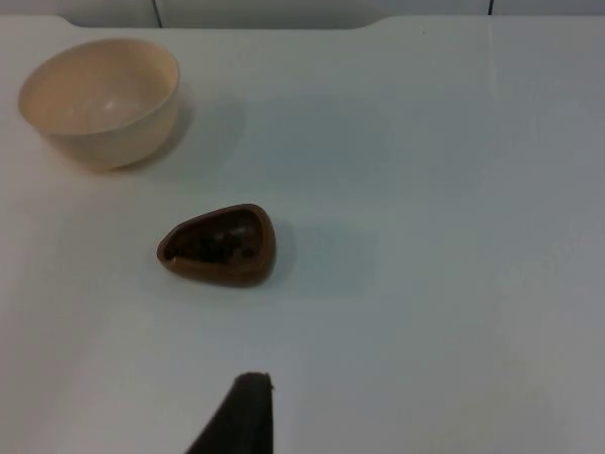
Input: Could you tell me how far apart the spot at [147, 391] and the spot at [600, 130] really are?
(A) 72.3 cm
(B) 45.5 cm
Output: B
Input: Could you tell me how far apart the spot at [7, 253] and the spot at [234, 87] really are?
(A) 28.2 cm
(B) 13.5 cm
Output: A
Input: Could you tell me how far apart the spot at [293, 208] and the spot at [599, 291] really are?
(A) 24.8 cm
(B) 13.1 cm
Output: A
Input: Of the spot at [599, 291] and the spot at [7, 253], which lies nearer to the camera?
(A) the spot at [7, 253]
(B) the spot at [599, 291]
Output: B
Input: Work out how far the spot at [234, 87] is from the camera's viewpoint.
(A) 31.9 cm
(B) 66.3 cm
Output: B
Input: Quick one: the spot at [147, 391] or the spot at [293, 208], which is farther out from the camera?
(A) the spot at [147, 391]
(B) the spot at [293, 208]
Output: B
